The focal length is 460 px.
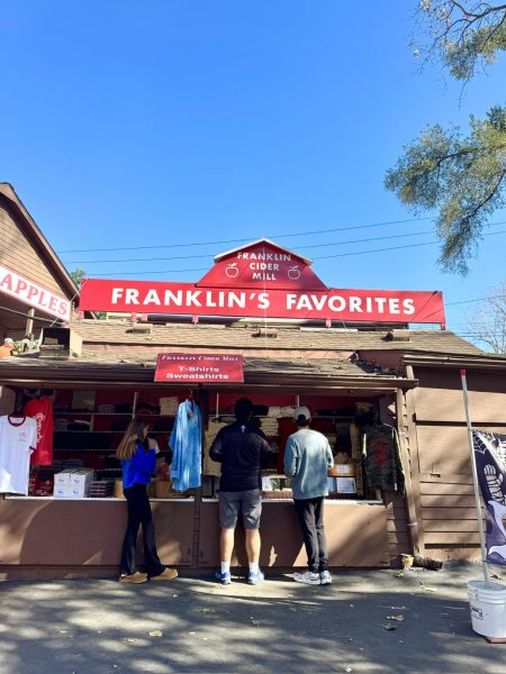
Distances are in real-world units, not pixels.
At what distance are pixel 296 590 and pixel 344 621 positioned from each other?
1077 mm

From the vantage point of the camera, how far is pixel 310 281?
9305 millimetres

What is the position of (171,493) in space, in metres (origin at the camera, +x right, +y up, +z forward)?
(-1.18, -2.28, 6.63)

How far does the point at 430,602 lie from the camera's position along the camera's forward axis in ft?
16.5

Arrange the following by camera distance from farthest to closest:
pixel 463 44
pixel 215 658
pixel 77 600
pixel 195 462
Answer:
pixel 463 44, pixel 195 462, pixel 77 600, pixel 215 658

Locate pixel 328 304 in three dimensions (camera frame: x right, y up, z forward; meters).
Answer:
(1.57, 0.66, 9.46)

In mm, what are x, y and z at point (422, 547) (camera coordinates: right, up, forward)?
(2394, -2982, 6461)

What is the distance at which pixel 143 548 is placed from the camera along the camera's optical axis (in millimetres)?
5895

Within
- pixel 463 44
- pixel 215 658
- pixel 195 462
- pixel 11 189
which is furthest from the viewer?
pixel 11 189

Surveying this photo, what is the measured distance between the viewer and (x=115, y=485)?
633 centimetres

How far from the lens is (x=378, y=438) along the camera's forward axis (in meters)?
6.68

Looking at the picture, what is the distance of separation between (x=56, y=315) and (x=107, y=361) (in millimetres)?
2370

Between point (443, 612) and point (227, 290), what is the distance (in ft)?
20.9

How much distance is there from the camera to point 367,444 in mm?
6750

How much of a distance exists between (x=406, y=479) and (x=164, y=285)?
576 centimetres

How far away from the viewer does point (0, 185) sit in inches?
486

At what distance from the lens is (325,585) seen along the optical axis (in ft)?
18.5

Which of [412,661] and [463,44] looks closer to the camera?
[412,661]

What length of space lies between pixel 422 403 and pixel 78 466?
577 centimetres

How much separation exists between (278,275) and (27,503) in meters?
5.88

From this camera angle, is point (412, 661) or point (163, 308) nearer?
point (412, 661)

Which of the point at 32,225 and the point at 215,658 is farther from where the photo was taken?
the point at 32,225

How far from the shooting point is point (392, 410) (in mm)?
6965
